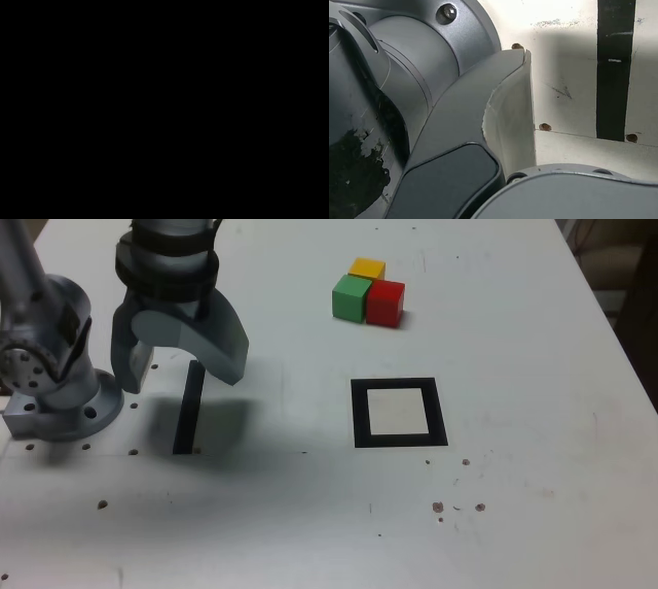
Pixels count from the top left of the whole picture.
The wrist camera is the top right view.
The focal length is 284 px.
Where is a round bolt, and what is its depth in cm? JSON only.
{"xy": [446, 13], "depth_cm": 17.2}
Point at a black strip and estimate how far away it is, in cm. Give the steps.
Location: (616, 13)
Opposite edges: (597, 21), (633, 24)
Size in pixels = √((633 − 597)² + (24 − 21)²) = 36 px
Physical size ≈ 2.0 cm
Distance from the camera = focal length × physical size / size in pixels = 284 × 2.0 / 36 = 15.8 cm
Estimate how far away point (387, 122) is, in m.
0.13
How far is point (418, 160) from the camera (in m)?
0.07
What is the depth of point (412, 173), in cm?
6.9
